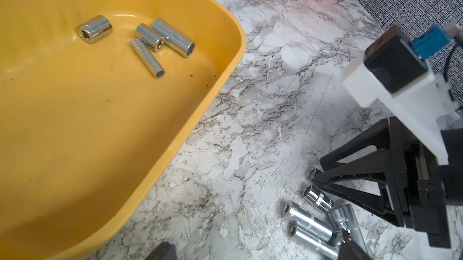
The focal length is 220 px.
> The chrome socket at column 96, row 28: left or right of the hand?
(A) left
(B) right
(A) left
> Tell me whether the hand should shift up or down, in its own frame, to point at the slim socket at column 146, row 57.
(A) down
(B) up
(B) up
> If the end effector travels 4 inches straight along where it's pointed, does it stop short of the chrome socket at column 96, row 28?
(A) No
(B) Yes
(B) Yes
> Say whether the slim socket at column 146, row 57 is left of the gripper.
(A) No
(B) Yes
(B) Yes
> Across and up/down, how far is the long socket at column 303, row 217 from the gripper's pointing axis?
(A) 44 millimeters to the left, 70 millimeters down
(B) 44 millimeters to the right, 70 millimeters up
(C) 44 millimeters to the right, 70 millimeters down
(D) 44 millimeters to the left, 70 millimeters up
(C) 44 millimeters to the right, 70 millimeters down
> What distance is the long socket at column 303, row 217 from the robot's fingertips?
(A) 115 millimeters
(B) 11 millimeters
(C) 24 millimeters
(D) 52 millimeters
(A) 115 millimeters
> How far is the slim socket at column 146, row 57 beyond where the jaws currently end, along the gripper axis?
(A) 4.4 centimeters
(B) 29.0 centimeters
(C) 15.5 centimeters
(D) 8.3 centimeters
(C) 15.5 centimeters
